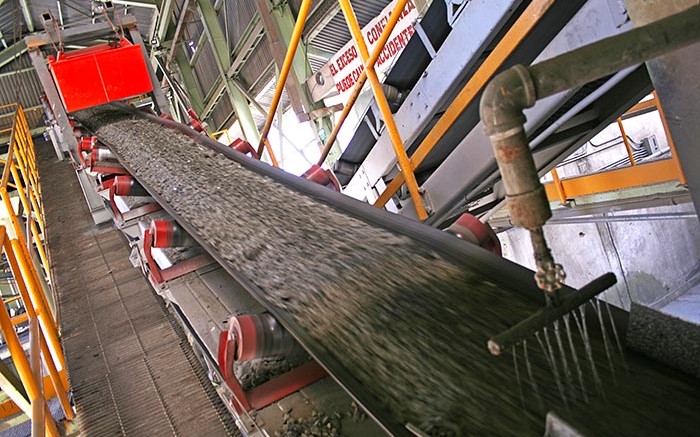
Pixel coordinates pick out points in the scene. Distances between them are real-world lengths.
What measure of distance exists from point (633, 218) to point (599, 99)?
1.91 metres

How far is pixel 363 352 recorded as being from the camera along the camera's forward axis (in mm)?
1559

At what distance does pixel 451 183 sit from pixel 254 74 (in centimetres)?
870

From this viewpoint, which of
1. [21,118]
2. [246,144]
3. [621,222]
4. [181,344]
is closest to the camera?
[181,344]

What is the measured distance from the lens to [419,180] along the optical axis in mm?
3506

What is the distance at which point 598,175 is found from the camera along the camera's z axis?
5012 mm

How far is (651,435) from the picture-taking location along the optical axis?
43.4 inches

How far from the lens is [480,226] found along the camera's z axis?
7.06 feet

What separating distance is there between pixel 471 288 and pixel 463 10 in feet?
4.37

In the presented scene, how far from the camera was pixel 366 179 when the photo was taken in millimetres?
3926

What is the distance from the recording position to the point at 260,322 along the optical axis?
1772 mm

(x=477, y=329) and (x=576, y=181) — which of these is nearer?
(x=477, y=329)

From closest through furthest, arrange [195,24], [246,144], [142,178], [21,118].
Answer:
[142,178] → [246,144] → [21,118] → [195,24]

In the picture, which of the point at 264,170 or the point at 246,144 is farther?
the point at 246,144

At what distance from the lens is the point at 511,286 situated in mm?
1717

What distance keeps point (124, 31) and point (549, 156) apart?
189 inches

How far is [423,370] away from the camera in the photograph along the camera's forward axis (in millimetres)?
1437

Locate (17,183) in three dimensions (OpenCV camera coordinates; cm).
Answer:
(-292, -31, 513)

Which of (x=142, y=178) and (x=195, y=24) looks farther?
(x=195, y=24)

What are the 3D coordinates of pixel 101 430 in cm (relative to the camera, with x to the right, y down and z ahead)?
(-104, 89, 246)

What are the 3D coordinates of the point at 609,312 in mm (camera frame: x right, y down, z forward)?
(651, 236, 1467)

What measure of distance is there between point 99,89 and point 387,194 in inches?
132

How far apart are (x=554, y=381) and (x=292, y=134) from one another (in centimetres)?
1063
